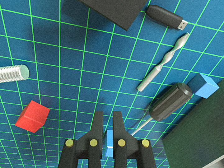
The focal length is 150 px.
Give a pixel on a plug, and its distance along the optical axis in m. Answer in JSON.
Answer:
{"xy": [165, 17], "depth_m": 0.128}

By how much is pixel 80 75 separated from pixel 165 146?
0.625 ft

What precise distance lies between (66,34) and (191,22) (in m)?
0.115

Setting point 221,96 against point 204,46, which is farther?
point 221,96

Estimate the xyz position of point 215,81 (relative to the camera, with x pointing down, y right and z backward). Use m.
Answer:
(-0.002, 0.126, -0.184)

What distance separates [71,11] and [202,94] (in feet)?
0.530

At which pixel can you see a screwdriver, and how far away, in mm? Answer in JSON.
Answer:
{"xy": [168, 103], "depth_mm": 179}

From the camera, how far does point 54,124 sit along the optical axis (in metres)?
0.231

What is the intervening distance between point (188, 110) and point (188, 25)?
0.416 feet

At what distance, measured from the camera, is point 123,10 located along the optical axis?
3.52 inches

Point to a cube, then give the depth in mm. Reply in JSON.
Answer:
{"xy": [32, 117], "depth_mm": 184}

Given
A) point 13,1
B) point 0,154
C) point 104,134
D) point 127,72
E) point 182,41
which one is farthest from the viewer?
point 0,154

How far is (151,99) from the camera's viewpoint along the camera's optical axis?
20.1 cm

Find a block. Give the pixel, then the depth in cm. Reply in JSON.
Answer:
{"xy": [202, 86], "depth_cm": 16.4}

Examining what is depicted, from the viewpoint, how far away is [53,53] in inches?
6.10

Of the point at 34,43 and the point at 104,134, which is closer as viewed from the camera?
the point at 34,43

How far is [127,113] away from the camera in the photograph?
22.0 cm

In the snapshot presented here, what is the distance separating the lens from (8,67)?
151 millimetres

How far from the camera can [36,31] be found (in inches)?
5.54

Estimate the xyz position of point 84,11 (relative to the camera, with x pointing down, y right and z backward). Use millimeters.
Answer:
(-62, -24, -130)

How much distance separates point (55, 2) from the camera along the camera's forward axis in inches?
4.94
